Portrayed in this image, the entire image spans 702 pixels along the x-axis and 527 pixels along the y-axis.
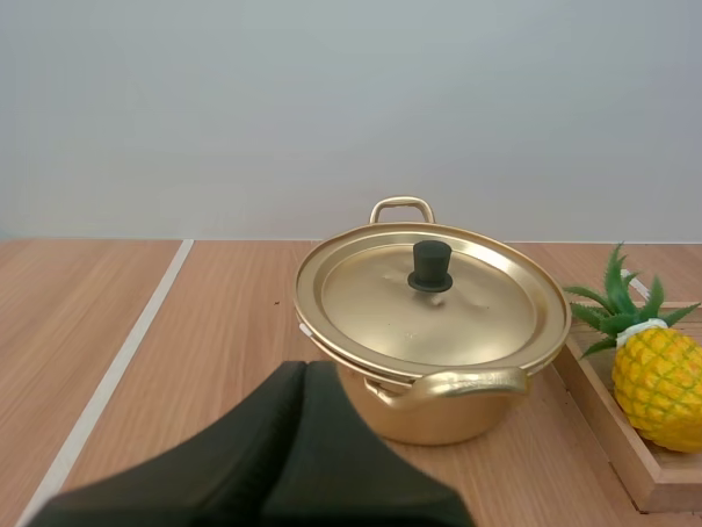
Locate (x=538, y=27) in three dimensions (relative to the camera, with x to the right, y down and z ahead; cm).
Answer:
(16.3, -20.5, 38.8)

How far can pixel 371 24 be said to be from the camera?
384 millimetres

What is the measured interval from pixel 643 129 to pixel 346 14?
1.015 feet

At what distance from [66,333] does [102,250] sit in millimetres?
138

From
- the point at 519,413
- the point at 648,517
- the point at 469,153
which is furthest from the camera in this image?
the point at 469,153

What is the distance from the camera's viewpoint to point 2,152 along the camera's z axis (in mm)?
433

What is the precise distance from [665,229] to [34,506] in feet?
1.990

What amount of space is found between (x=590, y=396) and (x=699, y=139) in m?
0.332

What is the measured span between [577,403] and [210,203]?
1.236ft

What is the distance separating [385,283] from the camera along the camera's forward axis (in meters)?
0.285

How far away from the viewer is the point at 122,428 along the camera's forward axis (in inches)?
10.80

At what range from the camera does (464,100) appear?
42.1 cm

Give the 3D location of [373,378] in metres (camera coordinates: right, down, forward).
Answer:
(0.011, 0.057, 0.224)

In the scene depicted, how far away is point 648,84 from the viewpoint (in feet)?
1.367

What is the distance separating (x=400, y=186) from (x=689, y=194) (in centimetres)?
31.5

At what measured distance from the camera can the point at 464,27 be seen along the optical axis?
38.7 cm

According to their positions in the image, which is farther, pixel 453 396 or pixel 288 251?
pixel 288 251

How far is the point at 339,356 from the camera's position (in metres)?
0.236

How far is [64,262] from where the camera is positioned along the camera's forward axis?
442mm

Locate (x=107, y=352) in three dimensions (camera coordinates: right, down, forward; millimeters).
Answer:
(-181, 66, 334)

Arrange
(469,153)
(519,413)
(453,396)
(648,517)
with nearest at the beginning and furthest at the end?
(453,396), (648,517), (519,413), (469,153)

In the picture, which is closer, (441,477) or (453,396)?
(453,396)

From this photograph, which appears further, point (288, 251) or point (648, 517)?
point (288, 251)
